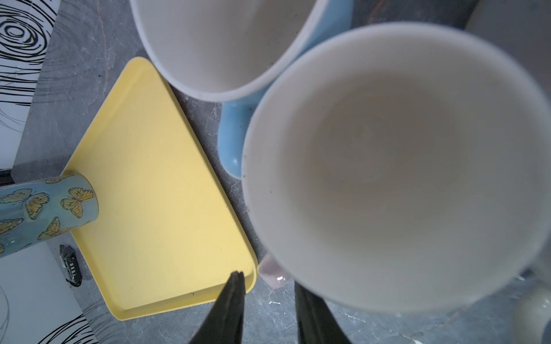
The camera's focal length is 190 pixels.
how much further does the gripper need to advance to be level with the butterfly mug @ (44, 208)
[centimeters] 16.4
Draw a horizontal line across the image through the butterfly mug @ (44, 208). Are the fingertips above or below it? Below.
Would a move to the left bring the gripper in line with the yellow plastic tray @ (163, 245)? Yes.
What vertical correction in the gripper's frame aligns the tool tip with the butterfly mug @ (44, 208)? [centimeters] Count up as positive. -8.0
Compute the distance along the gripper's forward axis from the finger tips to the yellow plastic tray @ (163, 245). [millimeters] 140
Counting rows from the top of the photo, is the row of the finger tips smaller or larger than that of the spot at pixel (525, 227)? Larger.
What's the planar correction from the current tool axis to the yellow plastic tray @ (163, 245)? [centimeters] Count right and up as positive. (-14.8, -12.5)
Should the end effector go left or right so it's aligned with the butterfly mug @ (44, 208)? left
